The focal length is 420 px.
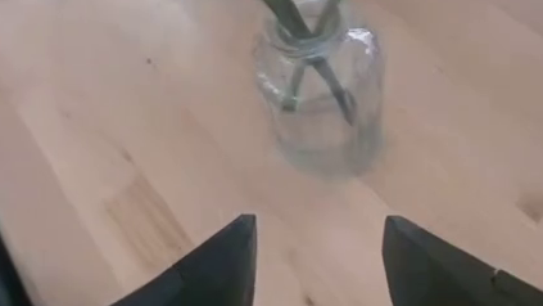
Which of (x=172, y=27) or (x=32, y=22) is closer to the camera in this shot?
(x=172, y=27)

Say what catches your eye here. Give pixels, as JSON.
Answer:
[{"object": "vase", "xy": [320, 76]}]

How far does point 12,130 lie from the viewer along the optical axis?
1.000ft

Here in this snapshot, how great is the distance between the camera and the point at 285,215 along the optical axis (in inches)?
9.13

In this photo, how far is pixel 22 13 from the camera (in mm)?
364

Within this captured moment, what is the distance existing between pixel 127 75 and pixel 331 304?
21.3 centimetres

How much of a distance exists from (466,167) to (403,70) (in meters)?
0.073

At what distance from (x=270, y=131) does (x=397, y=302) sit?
175 mm

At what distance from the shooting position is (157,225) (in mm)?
246

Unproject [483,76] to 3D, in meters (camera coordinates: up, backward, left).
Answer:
(0.046, -0.245, -0.127)

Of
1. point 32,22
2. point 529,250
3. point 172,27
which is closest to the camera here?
point 529,250

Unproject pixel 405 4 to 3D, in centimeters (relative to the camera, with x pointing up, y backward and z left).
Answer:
(10.0, -28.2, -9.1)

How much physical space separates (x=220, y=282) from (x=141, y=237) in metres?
0.189

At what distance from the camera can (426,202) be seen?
0.219 metres

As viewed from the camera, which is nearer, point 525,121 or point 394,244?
point 394,244

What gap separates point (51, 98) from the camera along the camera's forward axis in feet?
1.020

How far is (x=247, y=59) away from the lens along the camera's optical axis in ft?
0.946

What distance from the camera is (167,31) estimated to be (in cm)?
31.7
